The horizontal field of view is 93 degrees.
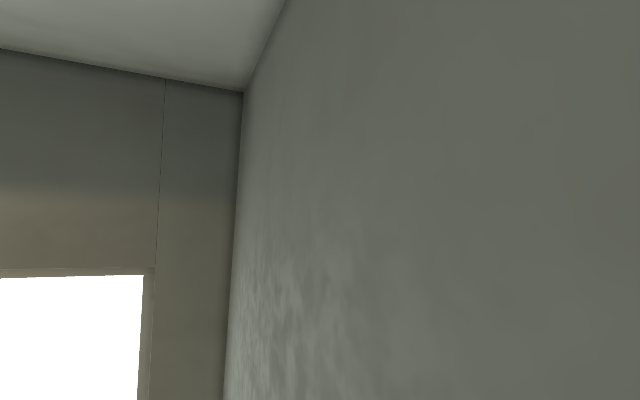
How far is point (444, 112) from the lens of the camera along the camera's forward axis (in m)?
0.14

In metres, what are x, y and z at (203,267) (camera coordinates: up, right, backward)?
(-0.221, -0.382, -0.993)

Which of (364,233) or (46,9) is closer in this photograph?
(364,233)

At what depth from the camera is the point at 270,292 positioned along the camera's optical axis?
0.45 m

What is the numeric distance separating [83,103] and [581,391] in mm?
1108

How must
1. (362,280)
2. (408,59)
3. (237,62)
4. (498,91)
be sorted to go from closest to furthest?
(498,91) → (408,59) → (362,280) → (237,62)

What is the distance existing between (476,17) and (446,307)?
4.76 inches

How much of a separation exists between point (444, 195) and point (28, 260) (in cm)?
111.6

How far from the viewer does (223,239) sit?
39.69 inches

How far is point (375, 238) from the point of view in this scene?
185mm

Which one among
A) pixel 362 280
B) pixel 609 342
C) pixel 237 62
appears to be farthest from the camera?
pixel 237 62

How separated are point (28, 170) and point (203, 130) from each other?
1.519 feet

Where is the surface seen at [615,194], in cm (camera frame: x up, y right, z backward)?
(0.1, 7.6, -7.8)

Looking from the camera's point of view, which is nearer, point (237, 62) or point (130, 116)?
point (237, 62)

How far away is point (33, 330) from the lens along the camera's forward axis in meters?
0.91

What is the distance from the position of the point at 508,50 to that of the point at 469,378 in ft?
0.40

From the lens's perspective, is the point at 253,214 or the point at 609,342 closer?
the point at 609,342

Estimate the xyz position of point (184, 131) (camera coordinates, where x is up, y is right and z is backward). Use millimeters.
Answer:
(213, -422, -943)

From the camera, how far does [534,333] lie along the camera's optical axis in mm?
95

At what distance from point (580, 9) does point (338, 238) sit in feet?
0.59

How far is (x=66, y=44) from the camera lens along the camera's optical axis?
0.72 meters

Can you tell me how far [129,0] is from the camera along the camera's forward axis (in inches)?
20.10

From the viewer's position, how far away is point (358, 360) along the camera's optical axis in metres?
0.20
